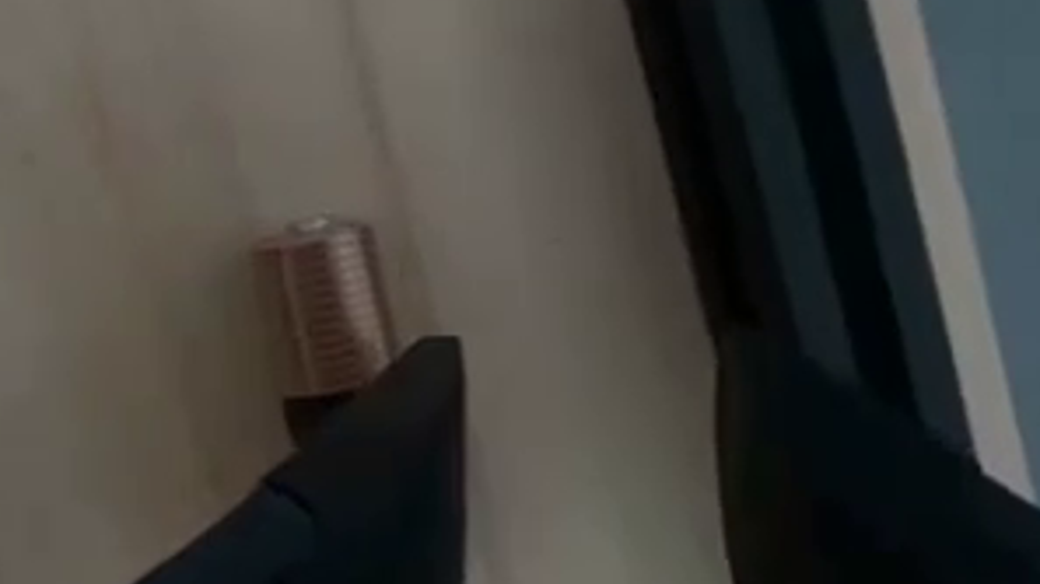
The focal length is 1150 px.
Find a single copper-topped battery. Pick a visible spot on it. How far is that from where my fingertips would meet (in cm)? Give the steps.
Where the fingertips would meet: at (570, 382), depth ~ 10.9 cm
Single copper-topped battery: at (327, 309), depth ~ 12.3 cm
Ahead = object depth - fingertip depth = 12.3 - 10.9 = 1.4 cm
Right of the fingertips ~ -2.5 cm
Down from the fingertips ~ -0.5 cm
Distance = sqrt(ahead**2 + right**2 + down**2) = sqrt(1.4**2 + (-2.5)**2 + (-0.5)**2) = 2.9 cm
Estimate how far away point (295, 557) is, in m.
0.06
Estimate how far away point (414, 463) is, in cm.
7.7
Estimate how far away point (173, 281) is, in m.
0.12
